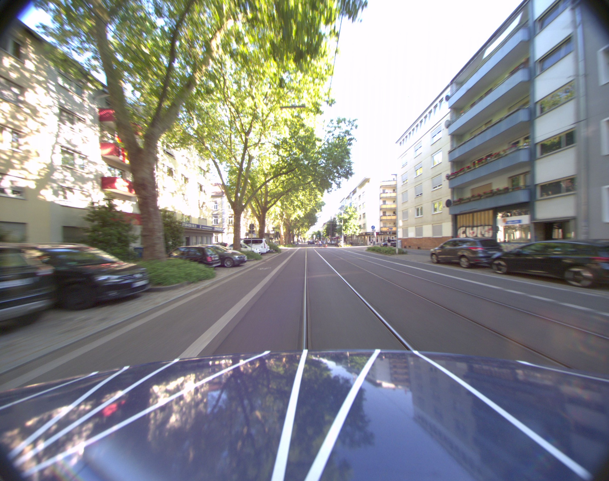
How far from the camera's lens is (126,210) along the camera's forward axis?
66.4ft

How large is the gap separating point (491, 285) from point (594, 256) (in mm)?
2722

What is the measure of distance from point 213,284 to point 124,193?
1685 cm

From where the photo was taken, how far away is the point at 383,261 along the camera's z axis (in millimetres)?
16878

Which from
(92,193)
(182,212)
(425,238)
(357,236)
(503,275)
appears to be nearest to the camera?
(503,275)

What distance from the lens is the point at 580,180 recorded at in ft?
38.0

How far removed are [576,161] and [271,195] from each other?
30.4 m

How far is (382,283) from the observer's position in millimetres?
8210

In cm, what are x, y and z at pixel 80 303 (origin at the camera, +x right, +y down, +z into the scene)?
(-541, 145, 515)

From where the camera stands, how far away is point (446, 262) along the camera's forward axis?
13.5 meters

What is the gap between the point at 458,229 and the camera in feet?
70.1

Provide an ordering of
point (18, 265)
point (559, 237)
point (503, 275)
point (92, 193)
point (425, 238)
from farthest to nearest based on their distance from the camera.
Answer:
point (425, 238) → point (92, 193) → point (559, 237) → point (503, 275) → point (18, 265)

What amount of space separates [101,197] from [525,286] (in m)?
24.8

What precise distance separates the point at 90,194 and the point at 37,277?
18.0 meters

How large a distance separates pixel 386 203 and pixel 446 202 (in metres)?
31.3

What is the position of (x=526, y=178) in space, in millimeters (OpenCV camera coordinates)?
(15179, -4402, 14692)

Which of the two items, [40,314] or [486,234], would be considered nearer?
[40,314]

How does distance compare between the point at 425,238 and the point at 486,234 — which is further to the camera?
the point at 425,238

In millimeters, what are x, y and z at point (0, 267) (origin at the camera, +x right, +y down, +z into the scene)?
(-5984, 488, 4190)

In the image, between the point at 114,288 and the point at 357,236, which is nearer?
the point at 114,288

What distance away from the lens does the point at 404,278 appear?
9.15m

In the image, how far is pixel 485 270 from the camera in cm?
1186

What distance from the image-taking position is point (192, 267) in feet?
31.1
